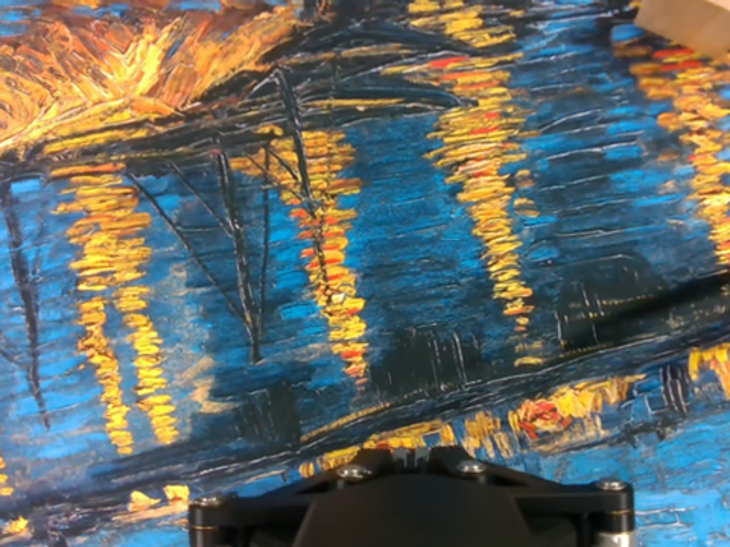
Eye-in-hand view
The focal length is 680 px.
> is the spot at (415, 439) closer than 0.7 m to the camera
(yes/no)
Yes
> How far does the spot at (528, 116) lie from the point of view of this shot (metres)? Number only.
0.445
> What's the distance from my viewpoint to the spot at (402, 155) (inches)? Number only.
17.8
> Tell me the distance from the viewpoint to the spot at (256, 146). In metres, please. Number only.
0.463
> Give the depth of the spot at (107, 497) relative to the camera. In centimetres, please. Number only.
46.3
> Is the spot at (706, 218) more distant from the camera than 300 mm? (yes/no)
Yes
